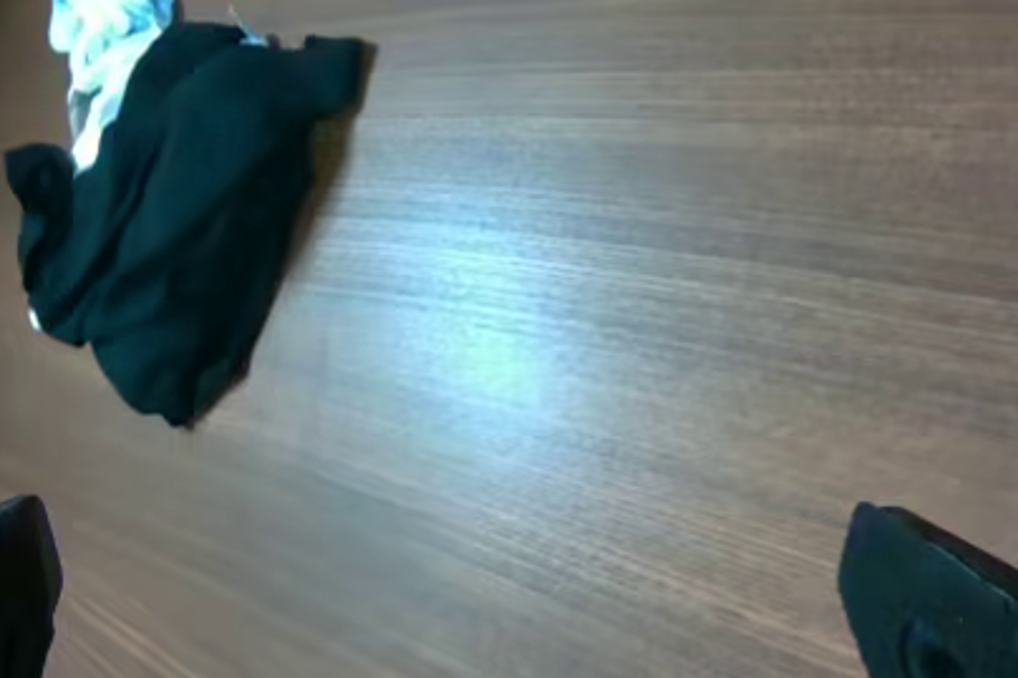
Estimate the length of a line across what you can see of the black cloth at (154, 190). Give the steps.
True span ≈ 22.8 cm
Edge pixels: (91, 344), (223, 25)
Span in pixels = √((223 − 91)² + (344 − 25)²) = 345 px
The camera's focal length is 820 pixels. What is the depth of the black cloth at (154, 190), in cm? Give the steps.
Depth = focal length × true span / span in pixels = 820 × 22.8 / 345 = 54.2 cm
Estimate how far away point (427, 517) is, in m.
0.422
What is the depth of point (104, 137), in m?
0.543
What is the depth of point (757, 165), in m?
0.374
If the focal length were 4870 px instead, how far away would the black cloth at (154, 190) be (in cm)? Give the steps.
Depth = focal length × true span / span in pixels = 4870 × 22.8 / 345 = 321.8 cm
